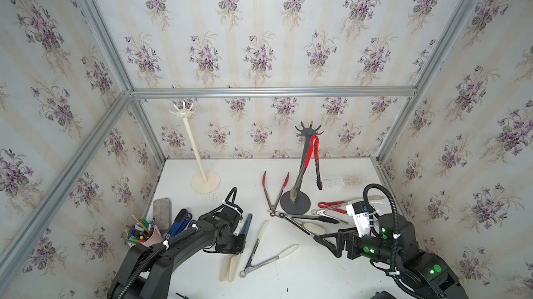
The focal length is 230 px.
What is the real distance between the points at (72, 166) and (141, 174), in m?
0.427
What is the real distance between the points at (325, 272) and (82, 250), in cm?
82.8
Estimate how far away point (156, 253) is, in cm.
46.1
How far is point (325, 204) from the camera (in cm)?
104.7
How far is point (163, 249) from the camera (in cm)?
47.7
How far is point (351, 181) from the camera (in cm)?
114.2
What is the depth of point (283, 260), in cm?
87.8
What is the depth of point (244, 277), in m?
0.834
